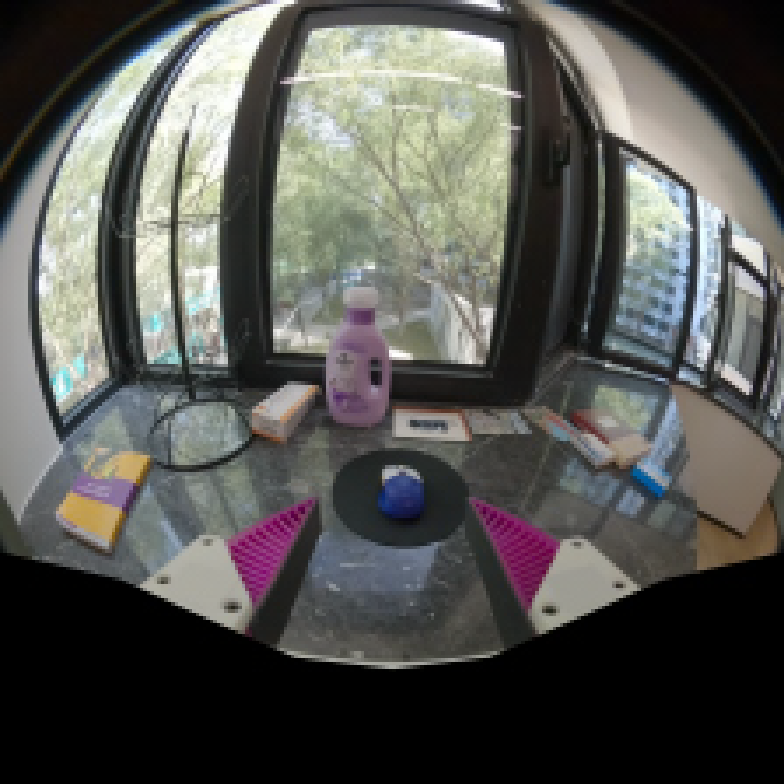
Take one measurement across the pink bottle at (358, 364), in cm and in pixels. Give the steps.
Physical size: about 26.5 cm
Opposite edges: (358, 288), (358, 425)
Apparent size = 425 - 288 = 137 px
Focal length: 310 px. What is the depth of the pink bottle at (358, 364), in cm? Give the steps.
Distance = focal length * physical size / apparent size = 310 * 26.5 / 137 = 60.0 cm
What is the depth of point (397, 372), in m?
0.69
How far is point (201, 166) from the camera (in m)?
0.47
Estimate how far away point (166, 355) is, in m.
0.72
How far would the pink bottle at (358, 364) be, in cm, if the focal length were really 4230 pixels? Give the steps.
Distance = focal length * physical size / apparent size = 4230 * 26.5 / 137 = 818.2 cm
